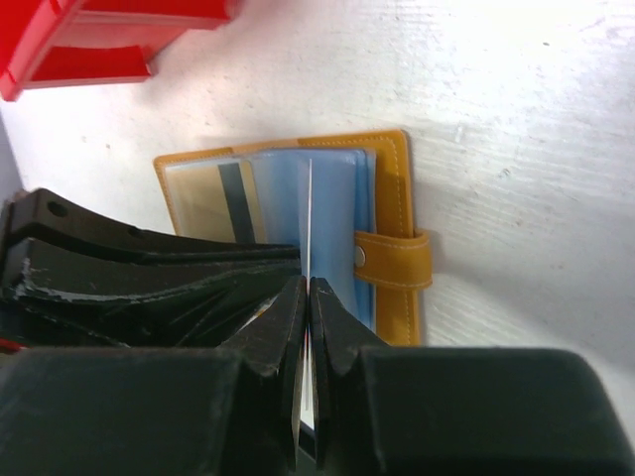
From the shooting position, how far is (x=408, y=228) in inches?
6.34

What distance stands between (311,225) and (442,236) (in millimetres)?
57

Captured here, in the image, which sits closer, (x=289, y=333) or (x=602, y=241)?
(x=289, y=333)

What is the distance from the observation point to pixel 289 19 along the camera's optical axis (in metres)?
0.170

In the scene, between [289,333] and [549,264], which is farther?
[549,264]

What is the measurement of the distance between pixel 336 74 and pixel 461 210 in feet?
0.251

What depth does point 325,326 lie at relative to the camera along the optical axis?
93mm

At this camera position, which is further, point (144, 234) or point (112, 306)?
point (144, 234)

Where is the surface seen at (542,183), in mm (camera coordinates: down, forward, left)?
(-17, 126, -74)

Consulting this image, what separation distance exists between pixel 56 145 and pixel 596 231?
1.637 feet

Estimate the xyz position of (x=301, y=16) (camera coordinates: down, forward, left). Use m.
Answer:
(-0.094, 0.166, 0.006)

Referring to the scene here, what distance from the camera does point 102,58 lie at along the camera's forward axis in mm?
224

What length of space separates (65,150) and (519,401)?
1.606ft

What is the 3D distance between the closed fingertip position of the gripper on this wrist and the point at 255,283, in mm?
48

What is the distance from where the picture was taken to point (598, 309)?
12.7 cm

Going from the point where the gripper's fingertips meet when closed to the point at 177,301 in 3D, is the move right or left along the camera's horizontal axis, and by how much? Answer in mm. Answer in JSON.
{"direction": "left", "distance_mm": 58}

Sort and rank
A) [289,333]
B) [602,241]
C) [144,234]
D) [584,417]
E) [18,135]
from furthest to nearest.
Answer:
[18,135] > [144,234] > [602,241] > [289,333] > [584,417]

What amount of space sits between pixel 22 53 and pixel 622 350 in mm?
269

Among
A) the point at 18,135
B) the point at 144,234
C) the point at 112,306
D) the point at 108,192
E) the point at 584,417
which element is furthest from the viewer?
the point at 18,135

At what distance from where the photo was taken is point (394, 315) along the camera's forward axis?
178 millimetres

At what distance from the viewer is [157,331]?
0.582ft

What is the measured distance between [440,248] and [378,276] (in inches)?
1.14

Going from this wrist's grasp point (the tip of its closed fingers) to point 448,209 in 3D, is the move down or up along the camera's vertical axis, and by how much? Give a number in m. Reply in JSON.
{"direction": "up", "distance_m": 0.029}

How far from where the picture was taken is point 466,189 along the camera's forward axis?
0.143m

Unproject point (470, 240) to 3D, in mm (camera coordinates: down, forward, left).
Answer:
(1, 148, -59)

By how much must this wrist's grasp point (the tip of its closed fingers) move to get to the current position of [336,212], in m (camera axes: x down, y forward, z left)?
(-0.029, 0.021, -0.012)

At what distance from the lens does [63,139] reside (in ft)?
1.347
